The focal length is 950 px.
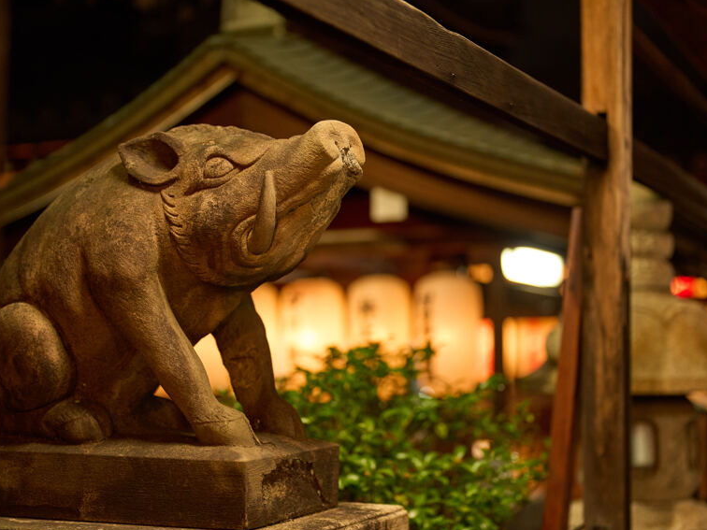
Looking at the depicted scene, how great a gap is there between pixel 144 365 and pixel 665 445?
3400mm

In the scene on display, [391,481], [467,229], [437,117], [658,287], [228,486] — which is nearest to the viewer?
[228,486]

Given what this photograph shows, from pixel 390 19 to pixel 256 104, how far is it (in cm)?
395

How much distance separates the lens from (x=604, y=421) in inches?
150

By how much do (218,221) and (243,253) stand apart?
11 cm

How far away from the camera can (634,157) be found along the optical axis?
407 centimetres

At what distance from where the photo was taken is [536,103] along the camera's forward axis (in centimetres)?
321

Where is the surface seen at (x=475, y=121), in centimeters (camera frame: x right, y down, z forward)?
(90, -105, 700)

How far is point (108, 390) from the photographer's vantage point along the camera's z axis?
2827mm

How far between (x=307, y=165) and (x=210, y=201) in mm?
286

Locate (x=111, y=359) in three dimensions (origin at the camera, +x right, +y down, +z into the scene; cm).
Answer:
(-69, 27, 276)

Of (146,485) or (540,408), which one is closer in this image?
(146,485)

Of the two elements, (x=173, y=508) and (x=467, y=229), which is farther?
(x=467, y=229)

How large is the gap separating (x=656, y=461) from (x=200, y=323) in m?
3.31

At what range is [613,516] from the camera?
3787 millimetres

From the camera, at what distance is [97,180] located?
2824mm

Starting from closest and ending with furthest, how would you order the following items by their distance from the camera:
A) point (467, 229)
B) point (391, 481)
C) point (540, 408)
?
point (391, 481)
point (467, 229)
point (540, 408)

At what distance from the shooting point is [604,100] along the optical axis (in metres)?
3.96

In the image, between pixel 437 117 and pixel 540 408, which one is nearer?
pixel 437 117

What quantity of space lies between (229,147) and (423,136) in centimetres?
343

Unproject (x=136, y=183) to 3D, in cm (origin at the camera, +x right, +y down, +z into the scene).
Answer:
(-61, -23, 273)

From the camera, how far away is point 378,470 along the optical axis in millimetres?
4024

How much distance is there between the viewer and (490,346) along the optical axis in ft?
31.8
